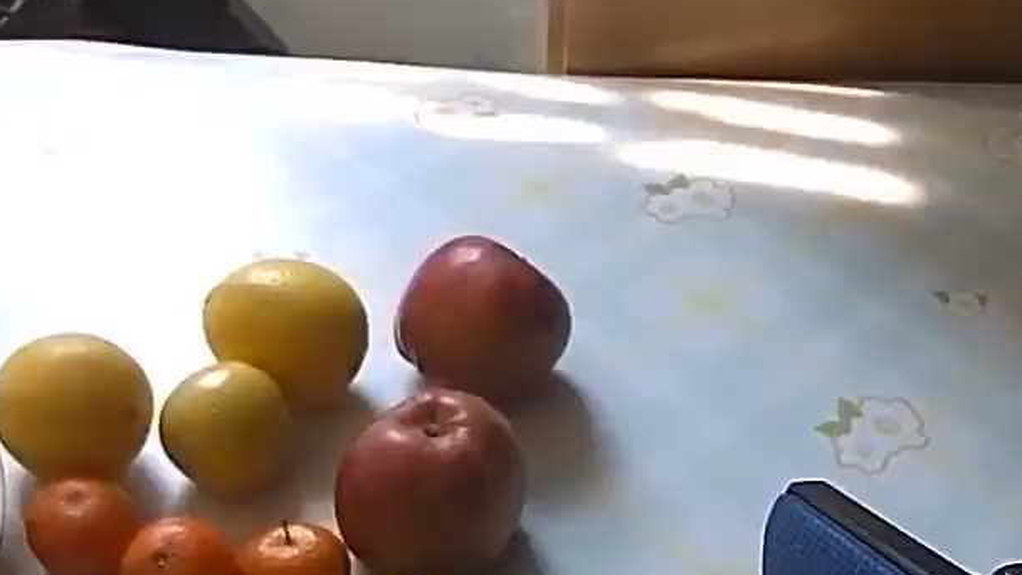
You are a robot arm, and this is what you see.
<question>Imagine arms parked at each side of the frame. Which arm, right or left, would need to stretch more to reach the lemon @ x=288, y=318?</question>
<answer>right</answer>
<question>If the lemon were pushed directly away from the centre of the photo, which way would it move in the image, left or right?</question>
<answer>left</answer>
